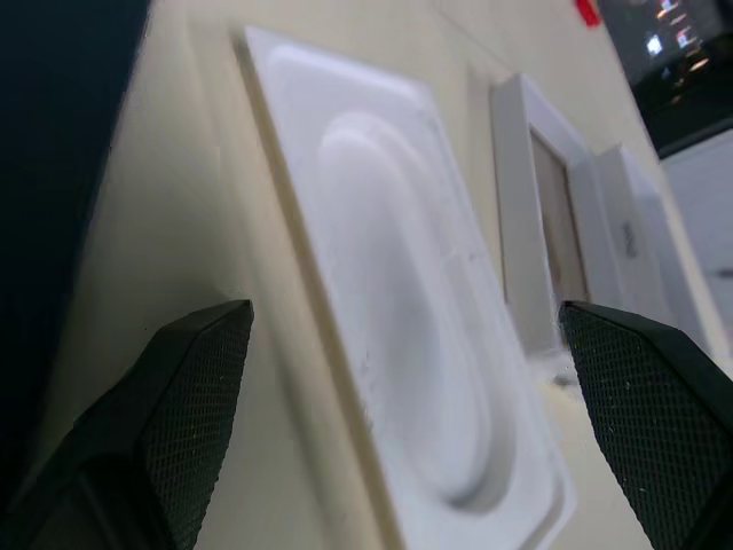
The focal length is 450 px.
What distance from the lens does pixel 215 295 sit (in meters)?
0.11

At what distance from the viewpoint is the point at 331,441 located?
11.4 cm

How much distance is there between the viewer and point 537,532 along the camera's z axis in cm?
15.8

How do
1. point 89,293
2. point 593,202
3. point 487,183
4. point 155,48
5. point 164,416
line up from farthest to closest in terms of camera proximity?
point 593,202 → point 487,183 → point 155,48 → point 89,293 → point 164,416

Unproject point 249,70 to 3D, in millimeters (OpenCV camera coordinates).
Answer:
(-36, -64, 137)

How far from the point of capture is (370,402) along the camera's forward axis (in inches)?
4.89

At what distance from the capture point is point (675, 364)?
0.07 metres

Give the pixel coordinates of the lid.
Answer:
[619, 207]

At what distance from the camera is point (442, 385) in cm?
15.1

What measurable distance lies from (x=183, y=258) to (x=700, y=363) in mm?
100

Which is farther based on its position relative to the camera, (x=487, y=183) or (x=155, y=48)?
(x=487, y=183)

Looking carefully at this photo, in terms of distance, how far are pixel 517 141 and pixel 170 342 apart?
22.9 cm

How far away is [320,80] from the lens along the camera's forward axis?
0.16 metres

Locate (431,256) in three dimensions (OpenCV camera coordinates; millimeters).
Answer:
(24, -9, 172)

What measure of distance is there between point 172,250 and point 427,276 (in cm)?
9.3

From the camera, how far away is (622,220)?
34.3 cm

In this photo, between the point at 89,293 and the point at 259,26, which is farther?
the point at 259,26

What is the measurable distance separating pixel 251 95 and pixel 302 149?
0.071 feet
